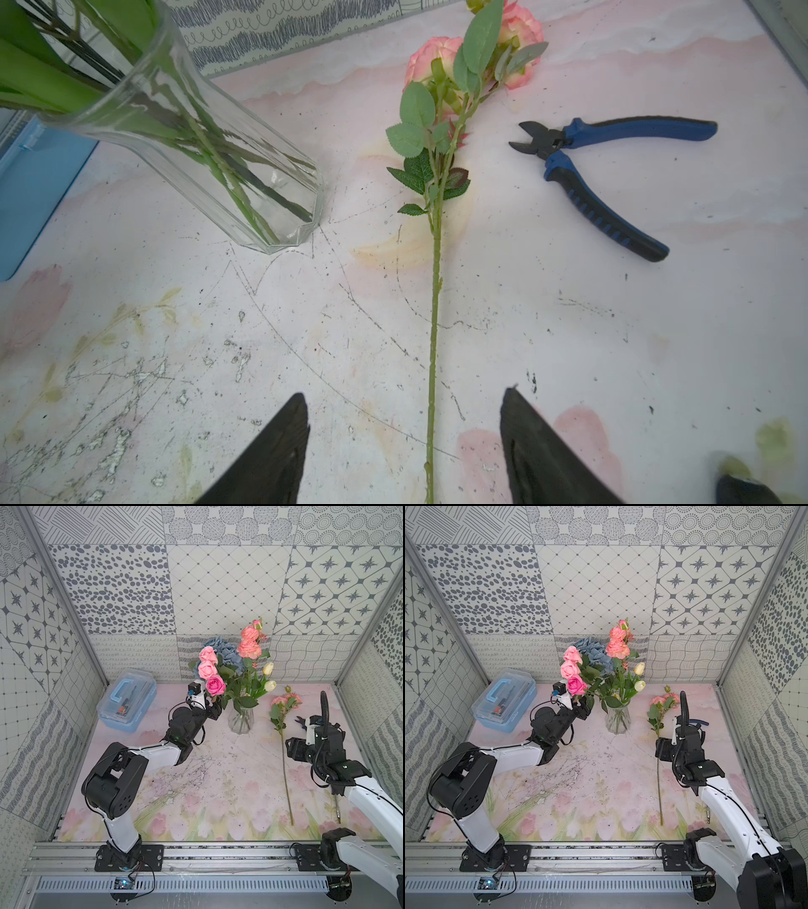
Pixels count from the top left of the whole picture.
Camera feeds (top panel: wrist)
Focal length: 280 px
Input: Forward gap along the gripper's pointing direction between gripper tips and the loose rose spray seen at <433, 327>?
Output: 112 millimetres from the fingertips.
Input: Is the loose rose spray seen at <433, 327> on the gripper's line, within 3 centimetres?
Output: No.
